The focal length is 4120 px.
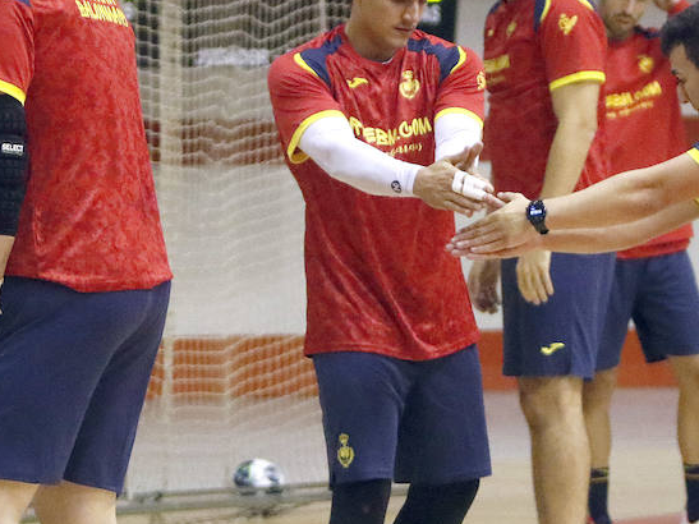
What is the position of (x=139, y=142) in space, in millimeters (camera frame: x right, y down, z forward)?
(-410, -234, 8068)

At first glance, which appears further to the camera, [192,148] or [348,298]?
[192,148]

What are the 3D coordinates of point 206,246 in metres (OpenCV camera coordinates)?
(-0.78, -0.09, 22.38)

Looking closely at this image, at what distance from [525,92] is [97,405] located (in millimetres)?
4809

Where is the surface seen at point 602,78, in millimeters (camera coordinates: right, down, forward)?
(743, -539, 12132)

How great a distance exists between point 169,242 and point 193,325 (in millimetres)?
3415

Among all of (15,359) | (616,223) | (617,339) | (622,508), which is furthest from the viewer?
(622,508)

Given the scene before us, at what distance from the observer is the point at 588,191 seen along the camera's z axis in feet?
29.2

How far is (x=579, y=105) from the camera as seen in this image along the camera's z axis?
12052 millimetres

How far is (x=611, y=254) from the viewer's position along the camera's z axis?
13.4 metres

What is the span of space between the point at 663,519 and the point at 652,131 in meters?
2.63

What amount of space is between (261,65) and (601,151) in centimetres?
726

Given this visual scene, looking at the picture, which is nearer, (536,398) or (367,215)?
(367,215)

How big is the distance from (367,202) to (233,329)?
13.1 meters

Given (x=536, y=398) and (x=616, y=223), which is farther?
(x=536, y=398)

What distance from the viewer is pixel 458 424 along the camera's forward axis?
9.53 m

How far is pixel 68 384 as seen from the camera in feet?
25.2

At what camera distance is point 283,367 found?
2276 cm

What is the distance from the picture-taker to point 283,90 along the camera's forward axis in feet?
30.8

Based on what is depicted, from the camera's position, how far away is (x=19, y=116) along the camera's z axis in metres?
7.53

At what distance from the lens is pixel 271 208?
2261cm

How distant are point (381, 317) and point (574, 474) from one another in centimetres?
301

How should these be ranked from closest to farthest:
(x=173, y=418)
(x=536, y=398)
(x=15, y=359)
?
1. (x=15, y=359)
2. (x=536, y=398)
3. (x=173, y=418)
